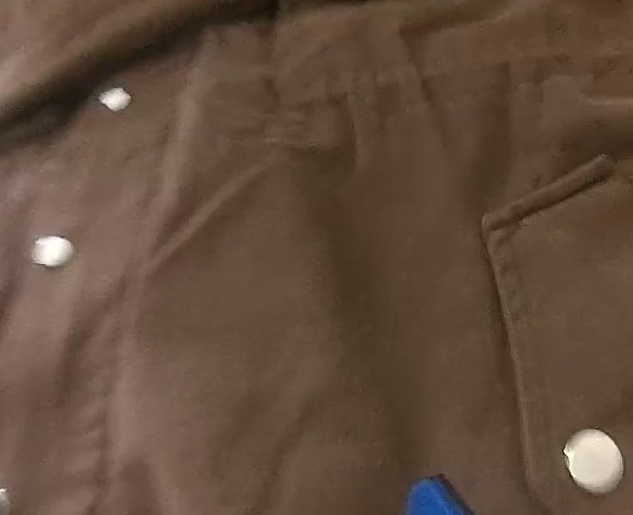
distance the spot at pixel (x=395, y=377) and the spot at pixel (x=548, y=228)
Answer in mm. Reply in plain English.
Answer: The distance is about 77 mm.
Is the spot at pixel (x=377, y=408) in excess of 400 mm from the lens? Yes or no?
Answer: No
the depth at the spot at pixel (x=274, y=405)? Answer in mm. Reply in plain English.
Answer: About 153 mm from the camera.
